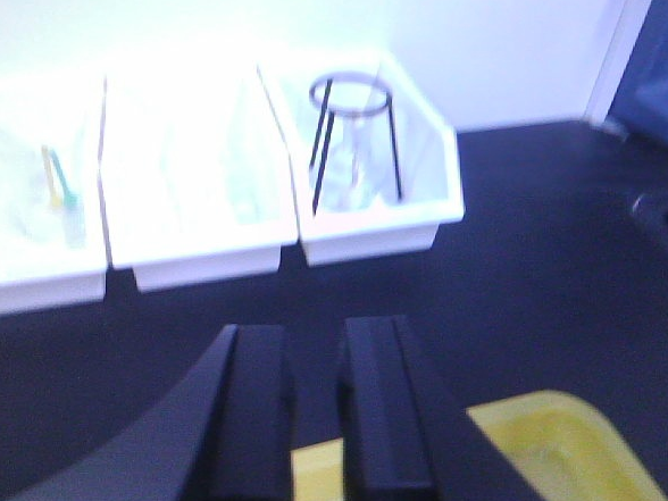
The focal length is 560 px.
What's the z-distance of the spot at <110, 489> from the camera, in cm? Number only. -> 6.4
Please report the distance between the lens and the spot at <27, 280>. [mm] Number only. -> 434
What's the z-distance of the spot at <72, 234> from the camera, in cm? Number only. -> 53.0
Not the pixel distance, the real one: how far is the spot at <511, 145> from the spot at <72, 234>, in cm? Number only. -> 54.2
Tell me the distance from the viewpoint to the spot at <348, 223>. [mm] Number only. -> 499
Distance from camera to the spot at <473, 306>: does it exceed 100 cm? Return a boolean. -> False
